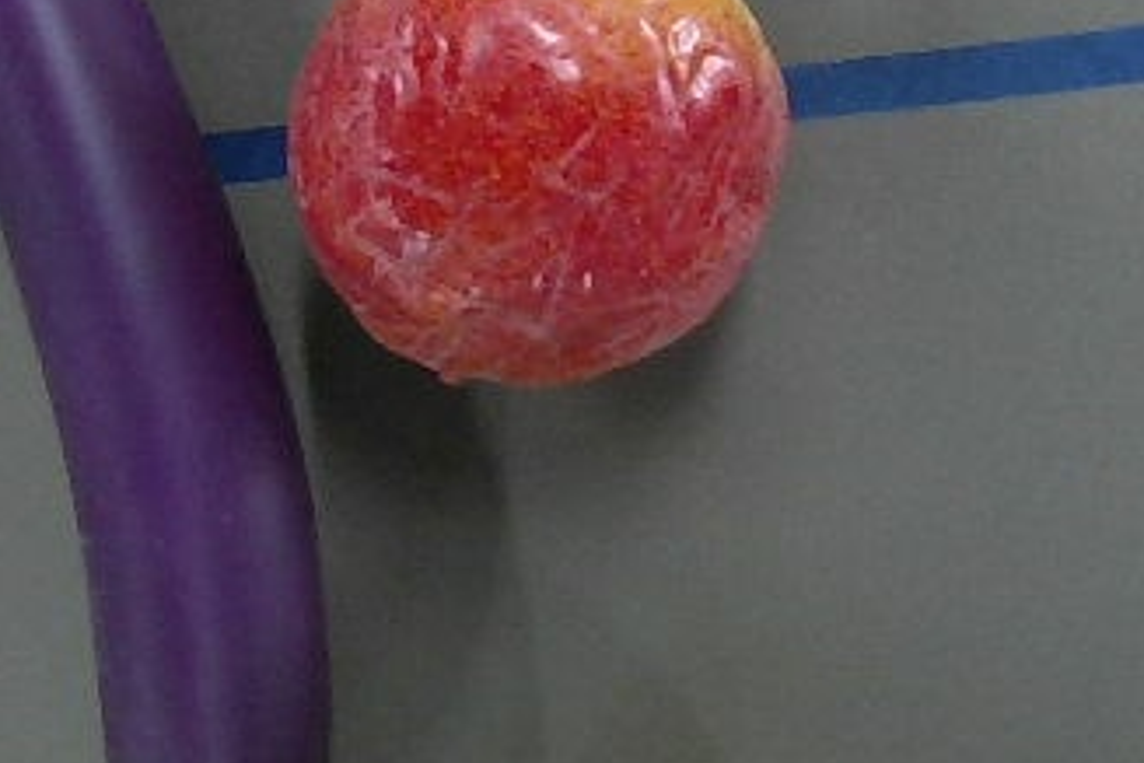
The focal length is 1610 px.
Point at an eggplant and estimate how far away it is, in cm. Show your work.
Position in the image: (180, 435)
Endpoints: (9, 249), (221, 191)
Size in the image = sqrt((221 - 9)^2 + (249 - 191)^2) = 220 px
Physical size ≈ 4.0 cm
Depth = focal length * physical size / size in the image = 1610 * 4.0 / 220 = 29.3 cm
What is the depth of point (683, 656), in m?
0.299
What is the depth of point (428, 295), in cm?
23.5
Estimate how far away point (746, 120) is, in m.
0.238
